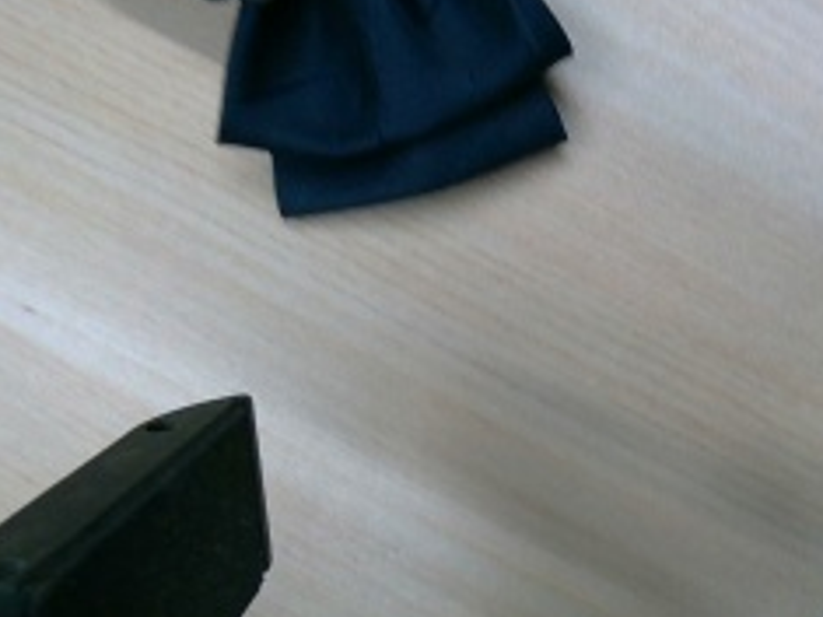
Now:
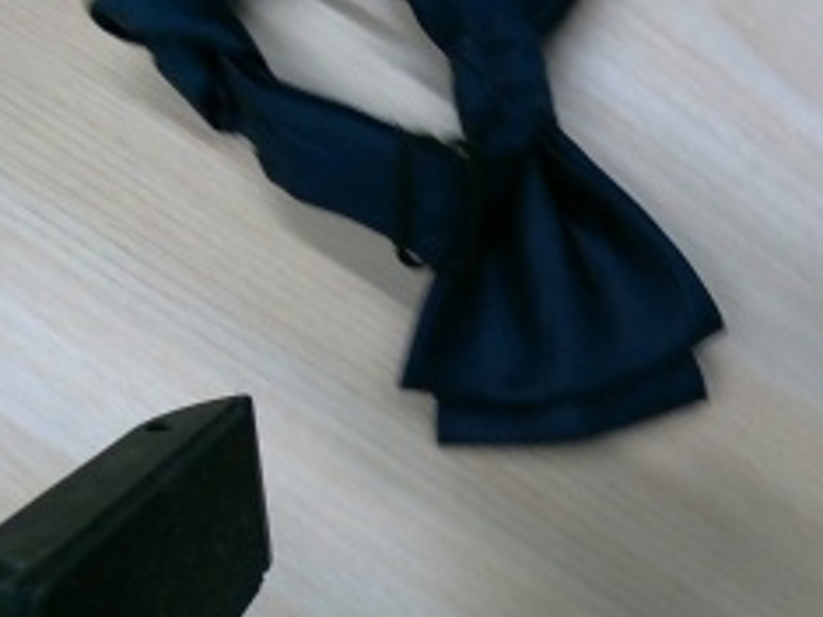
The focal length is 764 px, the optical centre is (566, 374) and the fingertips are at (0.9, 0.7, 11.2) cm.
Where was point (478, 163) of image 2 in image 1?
out of view
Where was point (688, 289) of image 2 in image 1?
[520, 4]
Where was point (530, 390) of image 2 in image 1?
[362, 140]
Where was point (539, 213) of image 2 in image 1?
out of view
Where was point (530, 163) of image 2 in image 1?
out of view
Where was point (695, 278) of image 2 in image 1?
out of view
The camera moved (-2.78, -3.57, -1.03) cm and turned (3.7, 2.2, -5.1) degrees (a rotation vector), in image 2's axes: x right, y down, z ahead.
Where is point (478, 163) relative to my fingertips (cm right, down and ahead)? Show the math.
In image 1: out of view, so can't triangulate
Estimated depth: about 12.9 cm
Right of the camera = (x - centre x) * depth / focal length = (478 - 566) * 12.9 / 764 = -1.5 cm
Down from the camera = (y - centre y) * depth / focal length = (163 - 374) * 12.9 / 764 = -3.6 cm
From the fingertips = (right, down, depth) - fingertips = (-1.5, -3.6, 12.9) - (0.9, 0.7, 11.2) = (-2.4, -4.3, 1.7) cm
Between the fingers? no
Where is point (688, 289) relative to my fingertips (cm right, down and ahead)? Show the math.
In image 1: (520, 4)
Lens distortion: small
With the camera's turn undone = (520, 4) rotated by (-3.7, -2.2, 5.1) degrees = (522, 59)
Parallax in y = 59 - 289 = -230 px
Pixels from centre = 59 - 374 = -315 px
Depth = (focal length * move down - pixels from centre * move ahead) / parallax = (764 * (-3.57) - (-315) * (-1.03)) / (-230) = (-2727.48 - 324.45) / (-230) = -3051.93 / (-230) = 13.3 cm
Right of the camera = (x - centre x) * depth / focal length = (688 - 566) * 13.3 / 764 = 2.1 cm
Down from the camera = (y - centre y) * depth / focal length = (289 - 374) * 13.3 / 764 = -1.5 cm
From the fingertips = (right, down, depth) - fingertips = (2.1, -1.5, 13.3) - (0.9, 0.7, 11.2) = (1.2, -2.2, 2.1) cm
Between the fingers? no
